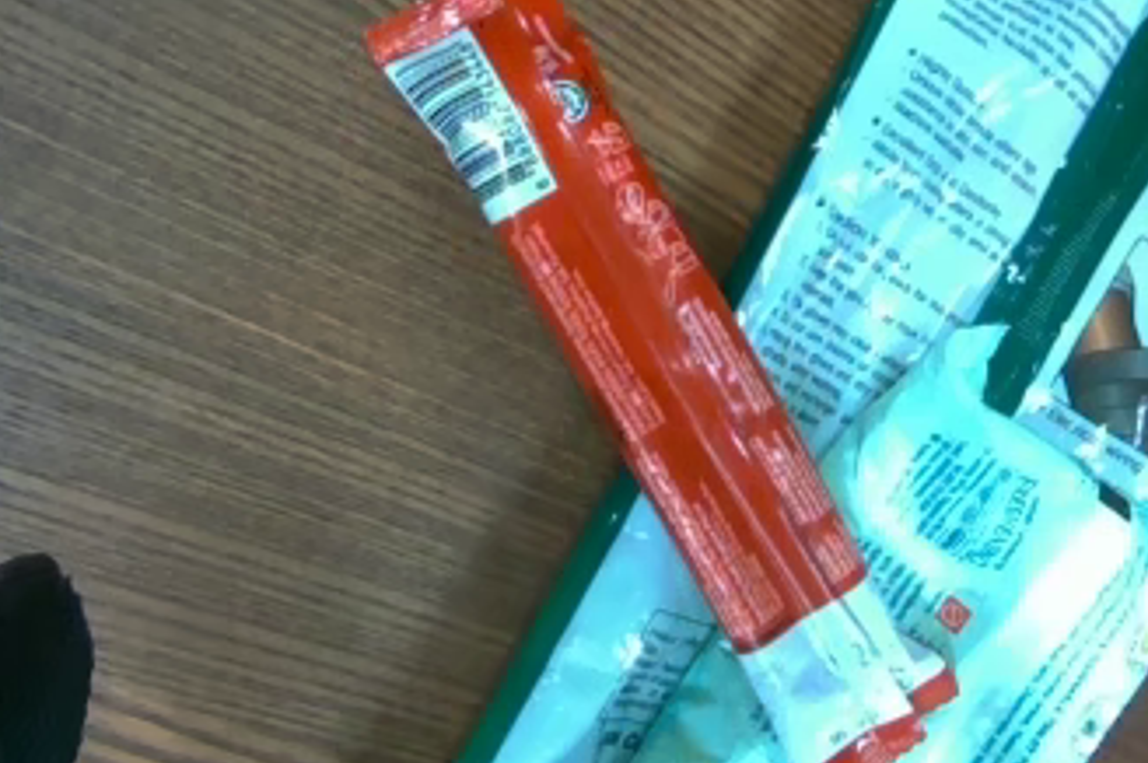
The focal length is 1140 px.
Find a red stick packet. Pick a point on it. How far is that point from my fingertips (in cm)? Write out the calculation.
Where the fingertips would meet: pixel (668, 618), depth ≈ 9.5 cm
Red stick packet: pixel (484, 57), depth ≈ 19.2 cm
Ahead = object depth - fingertip depth = 19.2 - 9.5 = 9.7 cm
Right of the fingertips ≈ -3.2 cm
Down from the fingertips ≈ -6.0 cm
Distance = sqrt(ahead^2 + right^2 + down^2) = sqrt(9.7^2 + (-3.2)^2 + (-6.0)^2) = 11.8 cm
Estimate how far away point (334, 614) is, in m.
0.199
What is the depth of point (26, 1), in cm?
17.2
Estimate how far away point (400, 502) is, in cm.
20.1
